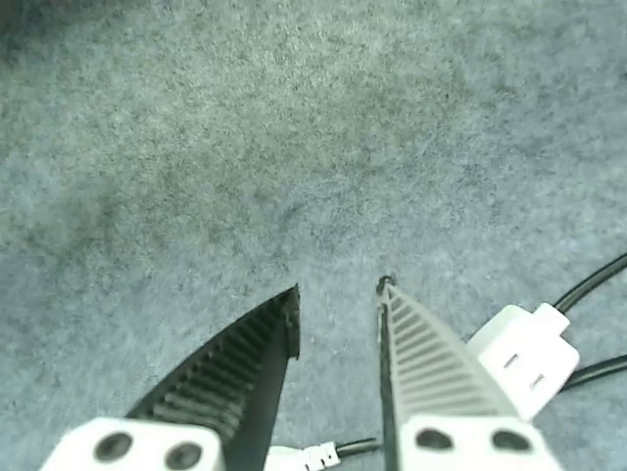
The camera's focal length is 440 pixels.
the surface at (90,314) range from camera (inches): 7.9
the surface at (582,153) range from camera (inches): 6.4
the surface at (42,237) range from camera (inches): 7.8
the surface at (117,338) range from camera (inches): 7.9
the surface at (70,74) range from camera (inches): 7.3
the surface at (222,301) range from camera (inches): 7.5
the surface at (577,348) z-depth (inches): 6.8
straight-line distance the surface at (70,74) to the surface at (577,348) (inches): 9.2
